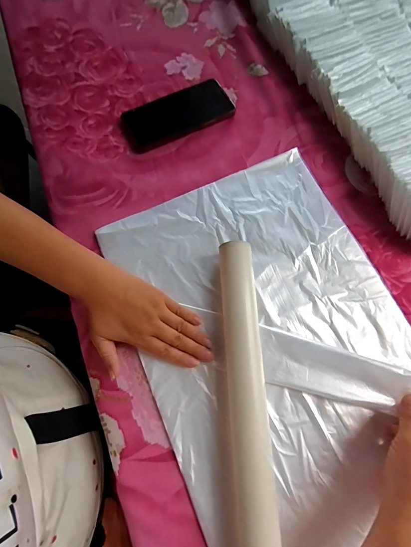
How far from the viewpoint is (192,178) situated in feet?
1.354

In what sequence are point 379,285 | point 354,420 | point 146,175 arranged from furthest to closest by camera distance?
point 146,175 → point 379,285 → point 354,420

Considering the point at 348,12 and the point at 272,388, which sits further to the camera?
the point at 348,12

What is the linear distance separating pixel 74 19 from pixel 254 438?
682 millimetres

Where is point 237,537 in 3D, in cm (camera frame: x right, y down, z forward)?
(3.0, 24.8, 27.0)

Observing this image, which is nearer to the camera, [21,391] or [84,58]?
[21,391]

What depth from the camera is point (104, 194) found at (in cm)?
40.1

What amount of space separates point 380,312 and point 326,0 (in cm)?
47.3

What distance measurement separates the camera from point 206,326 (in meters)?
0.343

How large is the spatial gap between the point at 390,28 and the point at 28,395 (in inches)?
27.46

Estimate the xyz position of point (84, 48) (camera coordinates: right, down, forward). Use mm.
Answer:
(-201, -374, 476)

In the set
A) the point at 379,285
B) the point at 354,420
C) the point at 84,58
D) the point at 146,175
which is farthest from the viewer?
the point at 84,58

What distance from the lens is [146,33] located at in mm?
481

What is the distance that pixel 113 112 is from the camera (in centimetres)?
44.0

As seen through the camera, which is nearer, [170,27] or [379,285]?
[379,285]

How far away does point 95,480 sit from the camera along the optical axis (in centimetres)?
33.2

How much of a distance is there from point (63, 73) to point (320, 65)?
1.301ft

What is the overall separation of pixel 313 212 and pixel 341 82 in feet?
0.623

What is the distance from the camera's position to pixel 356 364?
12.48 inches

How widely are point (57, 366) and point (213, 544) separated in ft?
0.870

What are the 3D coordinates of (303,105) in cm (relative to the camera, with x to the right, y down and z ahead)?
(15.0, -25.9, 44.2)

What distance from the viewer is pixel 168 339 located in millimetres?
326

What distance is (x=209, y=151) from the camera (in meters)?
0.424
